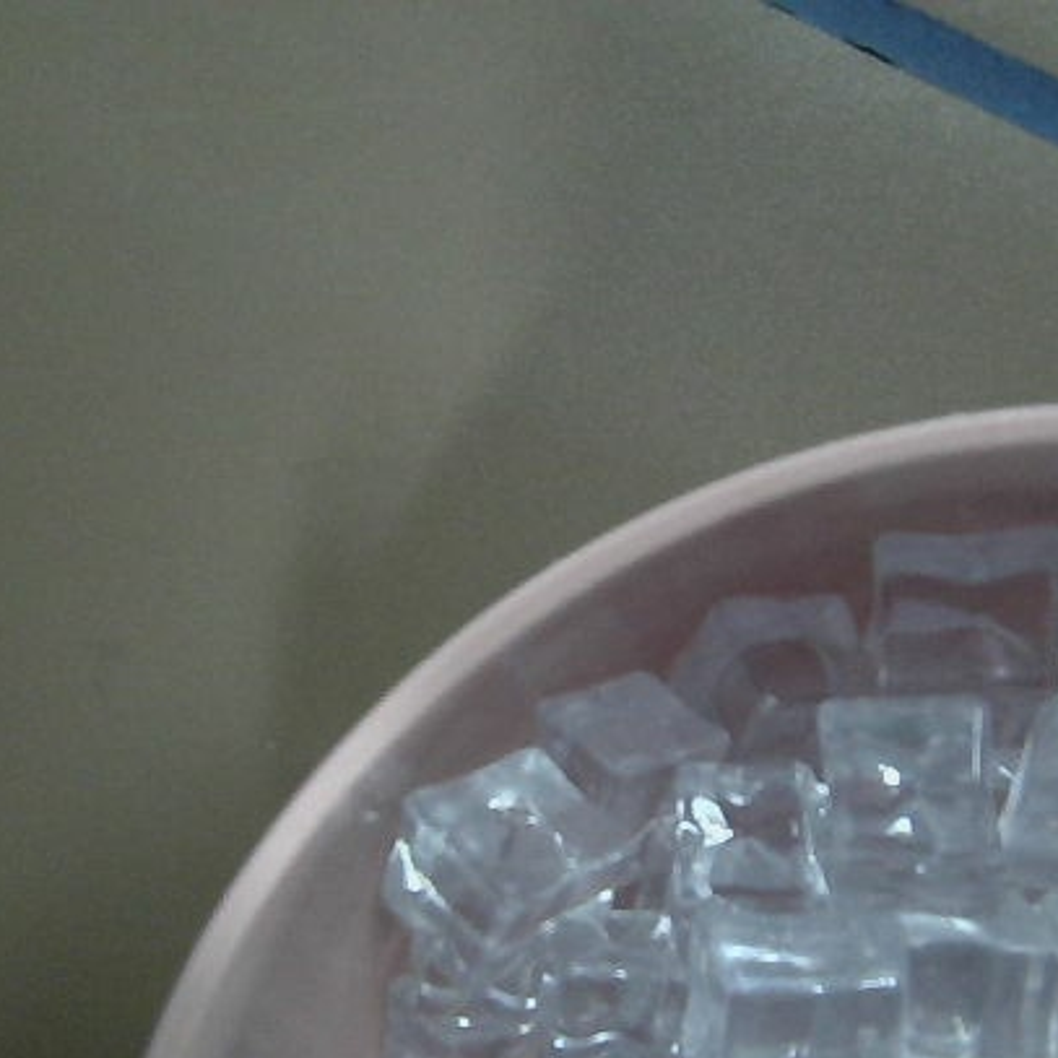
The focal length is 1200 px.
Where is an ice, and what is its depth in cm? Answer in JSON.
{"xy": [622, 734], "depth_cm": 17.0}
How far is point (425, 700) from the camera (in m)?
0.116
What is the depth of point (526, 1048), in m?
0.170
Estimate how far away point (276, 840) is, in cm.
11.8
